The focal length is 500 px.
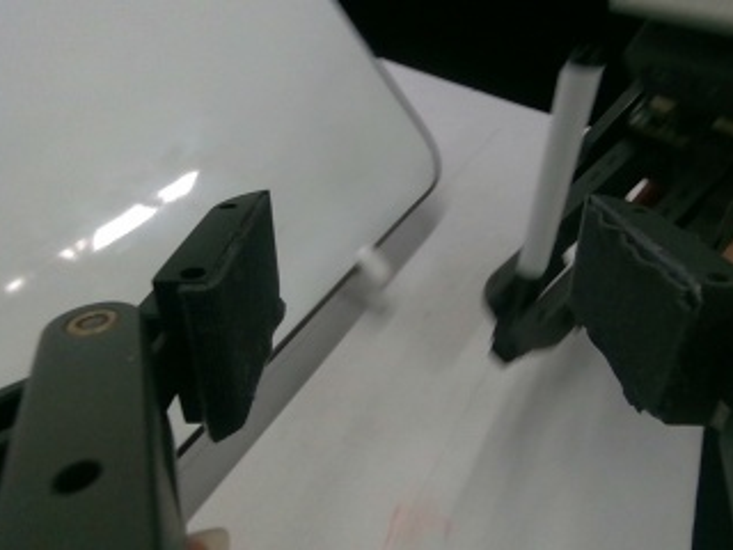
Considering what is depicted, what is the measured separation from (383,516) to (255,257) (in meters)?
0.16

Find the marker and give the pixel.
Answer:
(557, 161)

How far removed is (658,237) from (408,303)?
0.21 metres

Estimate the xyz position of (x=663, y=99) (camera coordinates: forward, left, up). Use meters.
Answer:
(0.194, -0.121, 0.072)

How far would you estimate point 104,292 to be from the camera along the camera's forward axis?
19.2 centimetres

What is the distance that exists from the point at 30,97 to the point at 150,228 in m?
0.06

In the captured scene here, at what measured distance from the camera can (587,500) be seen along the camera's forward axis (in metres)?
0.22

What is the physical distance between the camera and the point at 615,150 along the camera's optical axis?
215 millimetres

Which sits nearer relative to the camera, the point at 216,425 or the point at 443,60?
the point at 216,425

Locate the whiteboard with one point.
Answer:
(83, 147)

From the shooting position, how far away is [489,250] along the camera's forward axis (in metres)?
0.34

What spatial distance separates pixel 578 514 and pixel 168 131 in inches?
9.78

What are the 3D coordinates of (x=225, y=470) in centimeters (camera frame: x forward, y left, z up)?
(22.0, 6.1, -8.5)

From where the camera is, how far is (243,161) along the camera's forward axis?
0.803 ft

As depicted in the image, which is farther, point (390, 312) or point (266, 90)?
point (390, 312)

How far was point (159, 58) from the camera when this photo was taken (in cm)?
23.2

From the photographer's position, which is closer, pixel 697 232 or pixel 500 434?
pixel 697 232

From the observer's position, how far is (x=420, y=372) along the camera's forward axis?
0.859ft

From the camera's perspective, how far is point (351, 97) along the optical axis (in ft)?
1.00
